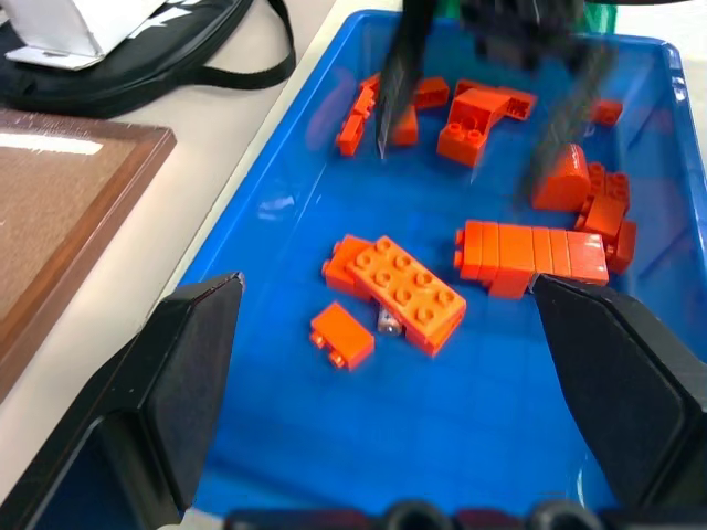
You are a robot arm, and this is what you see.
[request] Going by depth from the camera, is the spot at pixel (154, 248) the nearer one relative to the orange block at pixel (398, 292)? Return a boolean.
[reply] False
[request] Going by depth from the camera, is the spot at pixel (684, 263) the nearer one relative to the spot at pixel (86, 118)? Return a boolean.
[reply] True
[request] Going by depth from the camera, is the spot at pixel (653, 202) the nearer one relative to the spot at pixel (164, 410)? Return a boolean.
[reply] False
